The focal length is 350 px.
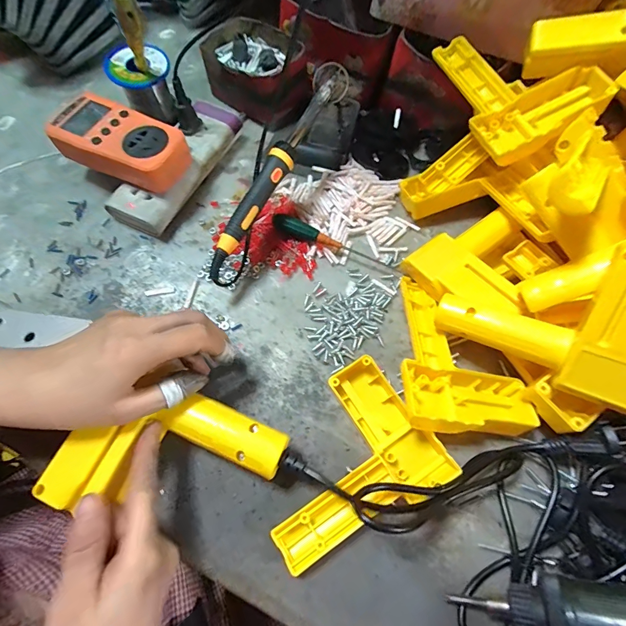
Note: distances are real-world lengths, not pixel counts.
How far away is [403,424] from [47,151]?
465 mm

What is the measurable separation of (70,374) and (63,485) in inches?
3.02

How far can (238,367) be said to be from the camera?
31.8 cm

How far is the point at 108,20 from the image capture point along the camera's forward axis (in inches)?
16.53

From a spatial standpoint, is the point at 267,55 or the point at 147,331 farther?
the point at 267,55

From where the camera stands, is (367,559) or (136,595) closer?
(136,595)

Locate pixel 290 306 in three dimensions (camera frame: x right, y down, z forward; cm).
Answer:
(-2.2, -0.7, 34.5)

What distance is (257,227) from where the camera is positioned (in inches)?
14.32

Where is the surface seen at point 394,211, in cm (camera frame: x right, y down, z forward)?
(9.1, -11.4, 39.6)

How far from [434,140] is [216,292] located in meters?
0.317

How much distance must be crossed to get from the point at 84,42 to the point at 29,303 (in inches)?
12.73

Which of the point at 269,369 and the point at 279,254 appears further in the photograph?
the point at 279,254

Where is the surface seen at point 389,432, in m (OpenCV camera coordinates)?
(0.064, 0.100, 0.295)

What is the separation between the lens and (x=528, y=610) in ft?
0.742

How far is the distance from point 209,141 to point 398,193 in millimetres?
215

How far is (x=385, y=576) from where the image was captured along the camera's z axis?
0.262m

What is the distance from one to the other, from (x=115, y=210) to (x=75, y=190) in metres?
0.069

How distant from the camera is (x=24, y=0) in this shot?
13.99 inches

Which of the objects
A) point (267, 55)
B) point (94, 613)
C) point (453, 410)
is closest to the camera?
point (94, 613)

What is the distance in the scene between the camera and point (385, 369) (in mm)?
328

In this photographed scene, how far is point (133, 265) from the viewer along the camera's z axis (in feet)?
1.141

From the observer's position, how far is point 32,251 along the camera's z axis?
1.130 feet

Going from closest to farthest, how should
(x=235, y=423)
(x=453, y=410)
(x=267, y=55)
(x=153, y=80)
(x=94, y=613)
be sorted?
(x=94, y=613)
(x=235, y=423)
(x=453, y=410)
(x=153, y=80)
(x=267, y=55)
